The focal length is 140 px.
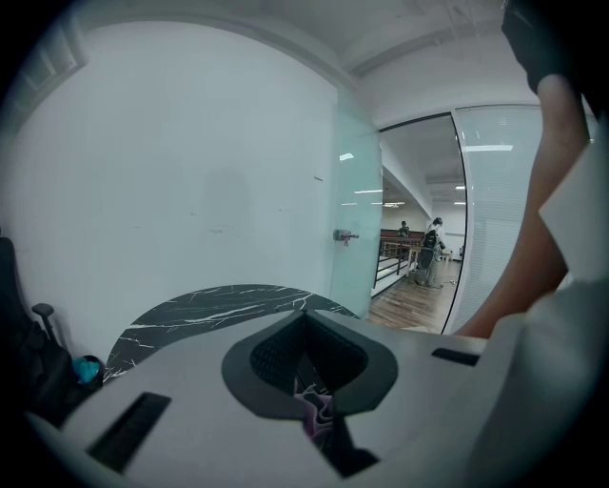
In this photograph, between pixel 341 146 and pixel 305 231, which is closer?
pixel 305 231

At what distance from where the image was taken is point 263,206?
2.573 ft

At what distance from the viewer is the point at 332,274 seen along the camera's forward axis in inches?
45.87

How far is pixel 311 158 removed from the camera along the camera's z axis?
36.97 inches

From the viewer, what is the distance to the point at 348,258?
127.6 centimetres

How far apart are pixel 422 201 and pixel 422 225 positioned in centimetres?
99.2

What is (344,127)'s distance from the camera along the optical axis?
109.1cm

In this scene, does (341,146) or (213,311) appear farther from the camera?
(341,146)

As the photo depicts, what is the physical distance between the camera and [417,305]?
1.931 meters

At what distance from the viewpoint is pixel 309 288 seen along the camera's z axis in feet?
3.415

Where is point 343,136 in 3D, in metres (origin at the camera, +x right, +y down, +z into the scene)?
(0.361, -0.938, 1.096)

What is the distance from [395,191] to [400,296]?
11.695 feet

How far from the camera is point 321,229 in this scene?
1052 millimetres

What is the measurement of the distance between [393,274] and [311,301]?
3.154 m

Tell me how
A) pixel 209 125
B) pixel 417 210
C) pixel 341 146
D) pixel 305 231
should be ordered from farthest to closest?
1. pixel 417 210
2. pixel 341 146
3. pixel 305 231
4. pixel 209 125

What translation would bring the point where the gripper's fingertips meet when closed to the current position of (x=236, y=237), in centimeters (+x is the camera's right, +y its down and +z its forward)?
(-36.0, -7.3, 60.4)

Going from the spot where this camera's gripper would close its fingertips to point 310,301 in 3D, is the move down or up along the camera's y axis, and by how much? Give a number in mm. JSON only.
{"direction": "down", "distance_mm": 213}

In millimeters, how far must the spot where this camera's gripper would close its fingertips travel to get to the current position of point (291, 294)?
594

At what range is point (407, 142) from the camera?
6.800 feet

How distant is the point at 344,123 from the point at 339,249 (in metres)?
1.169

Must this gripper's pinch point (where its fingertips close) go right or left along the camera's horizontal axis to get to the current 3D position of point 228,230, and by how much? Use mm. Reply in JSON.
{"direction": "left", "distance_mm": 391}

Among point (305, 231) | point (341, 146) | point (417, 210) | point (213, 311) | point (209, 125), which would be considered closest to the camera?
point (213, 311)

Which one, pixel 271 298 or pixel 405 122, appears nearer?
pixel 271 298

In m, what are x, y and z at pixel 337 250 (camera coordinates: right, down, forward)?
(0.281, 0.073, 1.177)

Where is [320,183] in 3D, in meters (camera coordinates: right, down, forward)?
(0.122, -0.426, 1.007)

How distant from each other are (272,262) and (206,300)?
0.423 m

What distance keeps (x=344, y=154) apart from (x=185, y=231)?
1.286 meters
